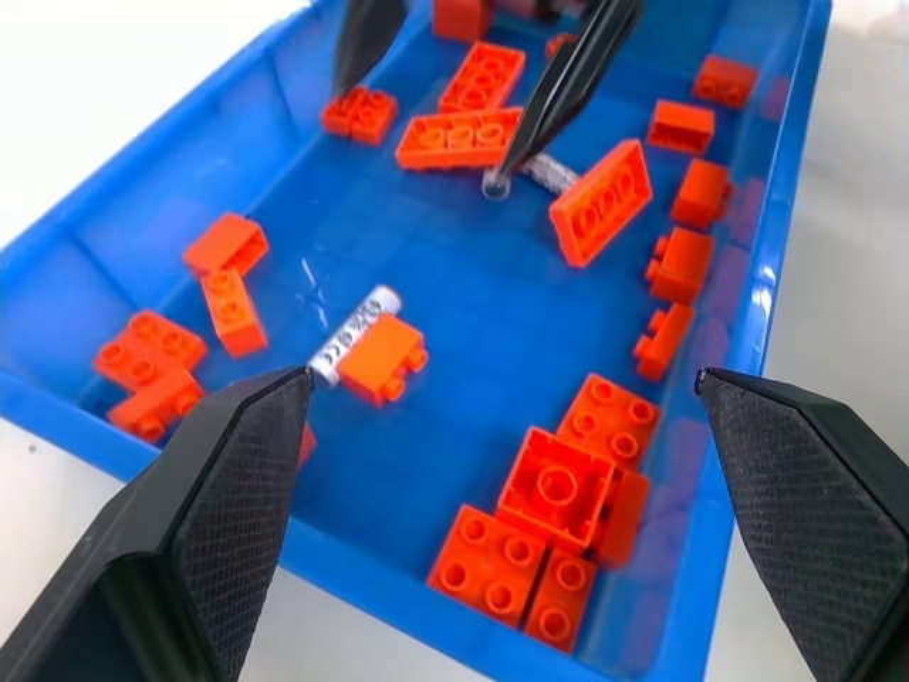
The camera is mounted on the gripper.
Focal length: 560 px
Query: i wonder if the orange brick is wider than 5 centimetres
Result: no
